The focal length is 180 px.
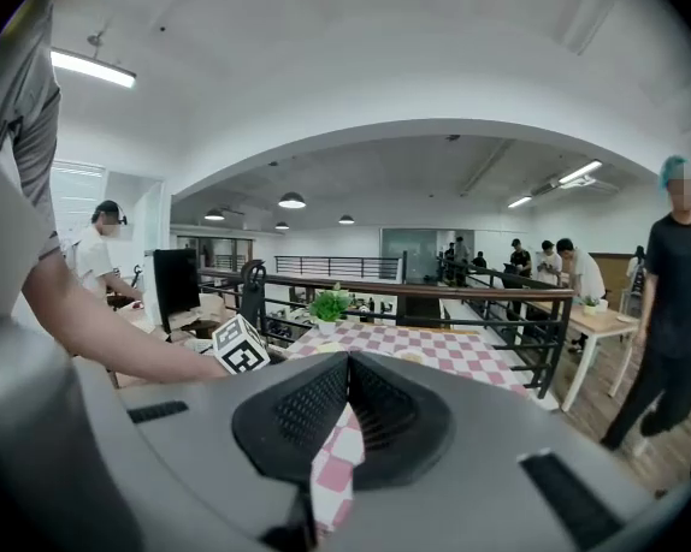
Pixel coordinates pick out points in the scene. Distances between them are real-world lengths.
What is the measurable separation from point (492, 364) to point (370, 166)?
4663 millimetres

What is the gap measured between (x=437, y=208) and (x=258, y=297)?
617.8 cm

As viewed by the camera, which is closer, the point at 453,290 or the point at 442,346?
the point at 442,346

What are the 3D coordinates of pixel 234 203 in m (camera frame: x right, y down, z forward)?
(-3.873, -2.461, 5.455)

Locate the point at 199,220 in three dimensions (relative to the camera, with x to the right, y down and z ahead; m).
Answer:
(-4.639, -1.693, 4.702)

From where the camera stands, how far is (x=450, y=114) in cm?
84.6

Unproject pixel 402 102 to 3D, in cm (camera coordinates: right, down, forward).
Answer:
(40.4, -122.6, 93.9)

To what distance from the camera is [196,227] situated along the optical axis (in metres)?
4.71

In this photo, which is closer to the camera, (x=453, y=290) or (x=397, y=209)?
(x=453, y=290)

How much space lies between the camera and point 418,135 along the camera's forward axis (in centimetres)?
108.9

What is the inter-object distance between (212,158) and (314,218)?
198.40 inches

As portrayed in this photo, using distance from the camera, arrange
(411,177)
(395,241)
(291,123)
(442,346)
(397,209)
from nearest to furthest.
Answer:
(442,346) < (291,123) < (411,177) < (397,209) < (395,241)

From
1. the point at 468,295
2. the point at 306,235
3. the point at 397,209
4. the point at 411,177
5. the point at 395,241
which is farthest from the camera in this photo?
the point at 306,235

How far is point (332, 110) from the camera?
1.12m

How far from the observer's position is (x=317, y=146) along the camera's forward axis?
132.8cm

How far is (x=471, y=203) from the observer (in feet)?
16.46

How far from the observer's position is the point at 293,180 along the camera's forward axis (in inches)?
191.12

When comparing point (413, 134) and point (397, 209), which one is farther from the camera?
point (397, 209)

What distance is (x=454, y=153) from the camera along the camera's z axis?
3089mm

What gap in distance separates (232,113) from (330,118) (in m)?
1.53

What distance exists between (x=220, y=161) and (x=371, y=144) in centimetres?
287.0

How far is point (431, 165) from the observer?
3725 mm

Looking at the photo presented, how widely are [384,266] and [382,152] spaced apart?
4053 millimetres
